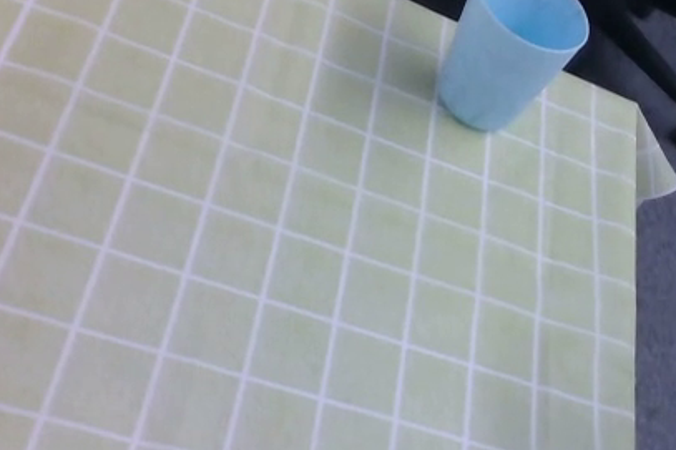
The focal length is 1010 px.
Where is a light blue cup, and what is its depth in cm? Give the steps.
Pixel: (524, 24)
Edge pixels: (463, 11), (547, 84)
Size in the image = √((547 − 463)² + (84 − 11)²) = 111 px
Actual size ≈ 7.4 cm
Distance from the camera = focal length × actual size ÷ size in the image = 1010 × 7.4 ÷ 111 = 67.3 cm
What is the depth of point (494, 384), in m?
0.595
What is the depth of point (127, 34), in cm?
63.9
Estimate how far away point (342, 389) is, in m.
0.548
